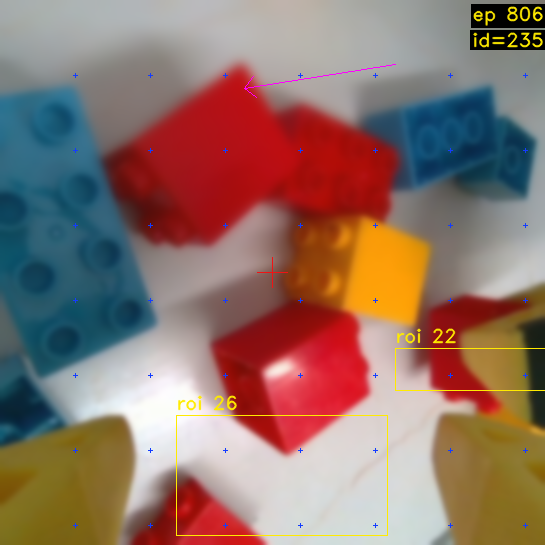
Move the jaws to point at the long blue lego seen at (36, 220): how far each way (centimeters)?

5.6 left / 3.9 up

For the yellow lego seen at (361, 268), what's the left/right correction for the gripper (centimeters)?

2.6 right

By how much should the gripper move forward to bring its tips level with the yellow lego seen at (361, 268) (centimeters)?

6.3

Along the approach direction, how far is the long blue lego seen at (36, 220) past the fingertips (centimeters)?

2.6

